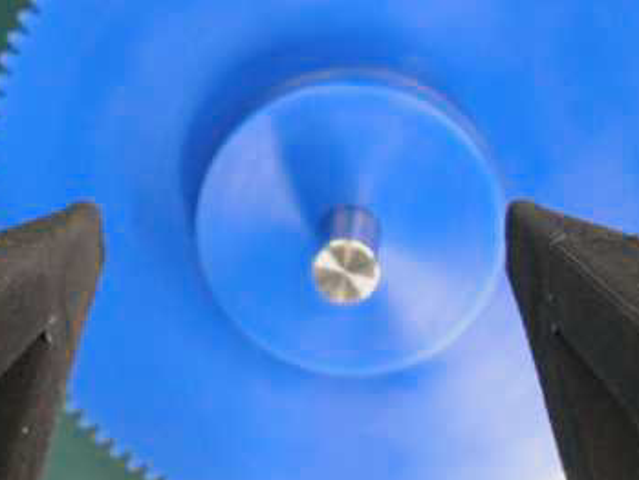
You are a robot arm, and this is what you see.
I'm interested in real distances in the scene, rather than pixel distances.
- Report the point-to-point distance between point (517, 191) and point (392, 270).
- 3.0 cm
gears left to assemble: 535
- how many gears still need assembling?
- there are 535 gears left to assemble.
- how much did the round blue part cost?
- can't tell from the photo
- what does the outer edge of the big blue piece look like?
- it's lined with small teeth, like a gear.
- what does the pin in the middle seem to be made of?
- it looks like shiny metal.
- Based on this photo, what's the distance between point (44, 10) and the shaft located at (346, 266)?
- 7.6 cm
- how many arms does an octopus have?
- an octopus has eight arms.
